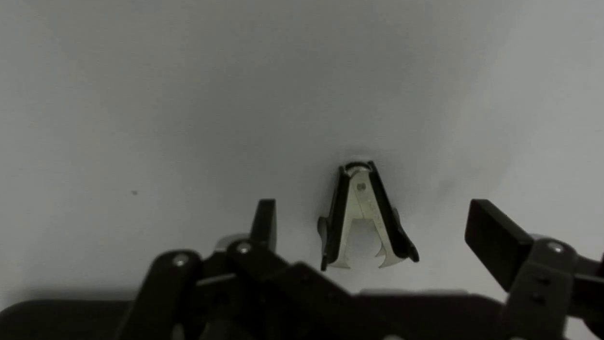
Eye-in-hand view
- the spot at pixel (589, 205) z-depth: 18.2 cm.
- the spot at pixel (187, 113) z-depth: 14.3 cm.
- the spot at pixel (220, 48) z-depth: 12.6 cm.
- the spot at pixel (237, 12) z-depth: 11.9 cm.
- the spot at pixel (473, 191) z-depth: 17.5 cm.
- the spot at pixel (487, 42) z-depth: 12.9 cm.
